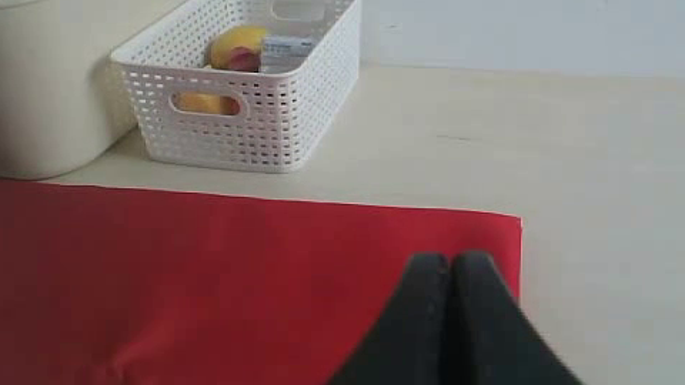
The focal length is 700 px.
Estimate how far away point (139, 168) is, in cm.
55.2
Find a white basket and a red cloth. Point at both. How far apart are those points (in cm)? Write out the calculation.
White basket: at (287, 109), depth ≈ 51.7 cm
Red cloth: at (167, 322), depth ≈ 39.9 cm
Difference in the image plane ≈ 12.7 cm
Depth difference = 51.7 - 39.9 = 11.8 cm
Straight-line distance = √(difference in the image plane² + depth difference²) = √(12.7² + 11.8²) = 17.3 cm
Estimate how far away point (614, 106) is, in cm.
64.9
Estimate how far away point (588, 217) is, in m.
0.502
